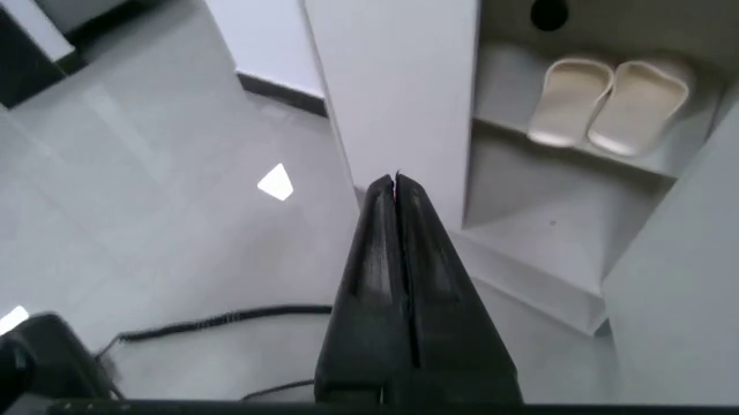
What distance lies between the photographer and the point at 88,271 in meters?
1.168

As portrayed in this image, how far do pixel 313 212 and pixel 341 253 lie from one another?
0.619 ft

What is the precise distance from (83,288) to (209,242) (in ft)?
1.313

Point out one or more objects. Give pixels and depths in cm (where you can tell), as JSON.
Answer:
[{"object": "cream slippers", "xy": [610, 103], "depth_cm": 53.9}, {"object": "shelf", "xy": [515, 98], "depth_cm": 65.3}, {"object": "closed cabinet door", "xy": [393, 80]}]

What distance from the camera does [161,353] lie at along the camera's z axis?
0.963 meters

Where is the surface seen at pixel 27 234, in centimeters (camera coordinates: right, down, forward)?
(-119.1, 11.3, 131.5)

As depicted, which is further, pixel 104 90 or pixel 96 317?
pixel 104 90

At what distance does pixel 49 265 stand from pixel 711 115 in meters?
1.694

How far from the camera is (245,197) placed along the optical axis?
124.0 centimetres

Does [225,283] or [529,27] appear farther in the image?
[225,283]

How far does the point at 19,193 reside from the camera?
146.4 centimetres

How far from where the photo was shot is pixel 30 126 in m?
1.748

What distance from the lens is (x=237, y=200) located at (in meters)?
1.239

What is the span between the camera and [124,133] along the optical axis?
157.8 centimetres

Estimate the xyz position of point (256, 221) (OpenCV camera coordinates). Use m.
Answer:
(-0.338, 0.058, 1.169)

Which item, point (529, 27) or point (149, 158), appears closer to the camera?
point (529, 27)

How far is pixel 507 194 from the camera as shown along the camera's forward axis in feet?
2.726

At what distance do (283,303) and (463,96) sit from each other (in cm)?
70.4
